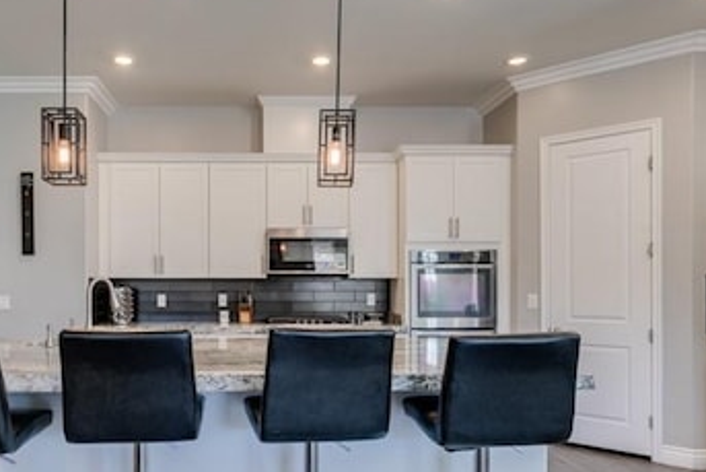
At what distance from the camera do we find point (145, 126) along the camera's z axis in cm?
536

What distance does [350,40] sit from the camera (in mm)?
4121

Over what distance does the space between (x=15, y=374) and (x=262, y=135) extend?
370 cm

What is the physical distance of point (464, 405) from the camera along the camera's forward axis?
1.96 metres

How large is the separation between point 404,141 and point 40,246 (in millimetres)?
3296

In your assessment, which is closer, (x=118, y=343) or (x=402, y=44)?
(x=118, y=343)

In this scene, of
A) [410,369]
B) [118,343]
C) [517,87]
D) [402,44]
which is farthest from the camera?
[517,87]

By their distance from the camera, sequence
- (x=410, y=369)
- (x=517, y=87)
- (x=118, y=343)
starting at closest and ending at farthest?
1. (x=118, y=343)
2. (x=410, y=369)
3. (x=517, y=87)

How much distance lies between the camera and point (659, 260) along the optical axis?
4397 mm

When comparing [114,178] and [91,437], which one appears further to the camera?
[114,178]

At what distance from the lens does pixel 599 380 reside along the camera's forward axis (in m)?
4.52

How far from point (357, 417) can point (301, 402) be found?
0.19 m

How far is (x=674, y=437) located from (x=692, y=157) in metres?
1.86

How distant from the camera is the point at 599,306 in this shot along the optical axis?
458 cm

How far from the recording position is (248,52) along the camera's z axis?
4230 millimetres

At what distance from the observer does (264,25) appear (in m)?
3.81

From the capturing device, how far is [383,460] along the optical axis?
2.41 meters

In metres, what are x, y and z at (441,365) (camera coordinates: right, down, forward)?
(0.32, 0.49, 2.29)

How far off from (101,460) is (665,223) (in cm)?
387

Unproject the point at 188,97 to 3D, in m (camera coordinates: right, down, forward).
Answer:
(-1.45, -1.19, 5.16)

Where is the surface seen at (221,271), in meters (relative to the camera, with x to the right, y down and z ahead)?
(-1.14, 0.30, 5.02)

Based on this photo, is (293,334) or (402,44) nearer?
(293,334)

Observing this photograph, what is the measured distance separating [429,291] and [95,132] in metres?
3.05
